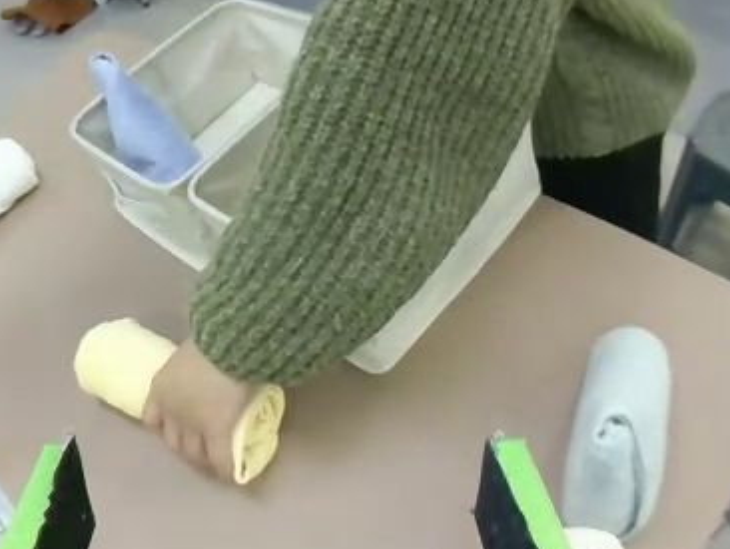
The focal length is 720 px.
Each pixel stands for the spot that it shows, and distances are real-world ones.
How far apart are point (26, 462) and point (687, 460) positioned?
0.632 metres

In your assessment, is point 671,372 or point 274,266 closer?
point 274,266

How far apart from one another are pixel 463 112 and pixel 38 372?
58.1cm

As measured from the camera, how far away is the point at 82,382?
26.05 inches

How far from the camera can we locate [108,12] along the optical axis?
10.144 ft

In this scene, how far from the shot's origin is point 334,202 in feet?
1.349

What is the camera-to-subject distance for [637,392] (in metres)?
0.530

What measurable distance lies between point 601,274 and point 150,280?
484 mm

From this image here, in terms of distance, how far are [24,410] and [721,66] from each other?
2.171 metres

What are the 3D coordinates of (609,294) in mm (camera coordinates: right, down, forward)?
(231, 19, 659)

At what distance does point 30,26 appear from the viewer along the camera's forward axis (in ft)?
10.461

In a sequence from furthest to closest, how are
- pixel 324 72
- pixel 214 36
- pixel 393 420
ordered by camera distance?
1. pixel 214 36
2. pixel 393 420
3. pixel 324 72

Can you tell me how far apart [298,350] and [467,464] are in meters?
0.225

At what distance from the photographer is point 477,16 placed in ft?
1.238

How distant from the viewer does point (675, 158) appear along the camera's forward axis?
1895 millimetres

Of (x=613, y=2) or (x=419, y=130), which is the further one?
(x=613, y=2)

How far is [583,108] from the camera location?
67.6 cm

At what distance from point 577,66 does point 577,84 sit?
0.022 metres

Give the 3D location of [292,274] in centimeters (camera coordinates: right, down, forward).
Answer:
(-4.3, 0.0, 42.8)

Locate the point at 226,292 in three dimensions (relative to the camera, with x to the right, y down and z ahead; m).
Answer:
(-0.086, 0.011, 0.446)

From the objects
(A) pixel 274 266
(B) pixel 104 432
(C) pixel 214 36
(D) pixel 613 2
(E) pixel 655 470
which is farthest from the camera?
(C) pixel 214 36

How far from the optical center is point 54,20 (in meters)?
3.099

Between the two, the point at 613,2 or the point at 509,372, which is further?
the point at 509,372
